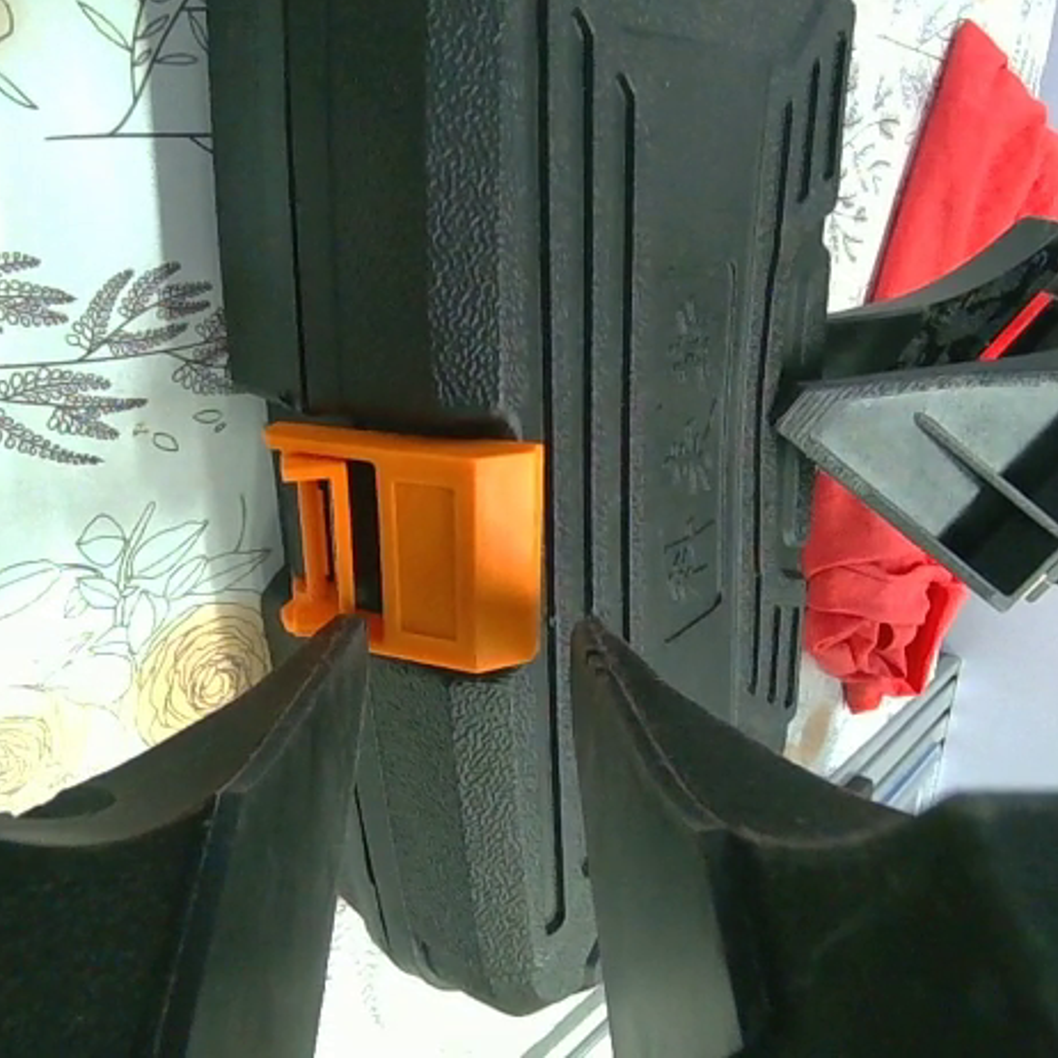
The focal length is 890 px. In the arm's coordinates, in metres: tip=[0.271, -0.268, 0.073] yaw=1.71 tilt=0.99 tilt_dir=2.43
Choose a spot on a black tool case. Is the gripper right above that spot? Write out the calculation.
Black tool case: pixel (530, 188)
Spot straight below the gripper: (466, 632)
Error right in the picture ≈ 0.011 m
Error up in the picture ≈ 0.070 m
Picture right, in the arm's axes = (cos(yaw), sin(yaw)) = (cos(1.71), sin(1.71)) = (-0.139, 0.990)
Picture up, in the arm's axes = (-sin(yaw), cos(yaw)) = (-0.990, -0.139)
Move = error right · picture right + error up · picture up = 0.011 · (-0.139, 0.990) + 0.070 · (-0.990, -0.139) = (-0.071, 0.001) m
Target = tip + move = (0.271, -0.268) + (-0.071, 0.001) = (0.200, -0.267) m
Distance to move = √((-0.071)² + 0.001²) = 0.071 m
Lined up (within 0.02 m)? 0.071 ≥ 0.02, so no
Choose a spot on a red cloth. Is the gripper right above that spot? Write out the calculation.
Red cloth: pixel (992, 166)
Spot straight below the gripper: (466, 632)
Error right in the picture ≈ 0.403 m
Error up in the picture ≈ 0.103 m
Picture right, in the arm's axes = (cos(yaw), sin(yaw)) = (cos(1.71), sin(1.71)) = (-0.139, 0.990)
Picture up, in the arm's axes = (-sin(yaw), cos(yaw)) = (-0.990, -0.139)
Move = error right · picture right + error up · picture up = 0.403 · (-0.139, 0.990) + 0.103 · (-0.990, -0.139) = (-0.158, 0.385) m
Target = tip + move = (0.271, -0.268) + (-0.158, 0.385) = (0.113, 0.117) m
Distance to move = √((-0.158)² + 0.385²) = 0.416 m
Lined up (within 0.02 m)? 0.416 ≥ 0.02, so no
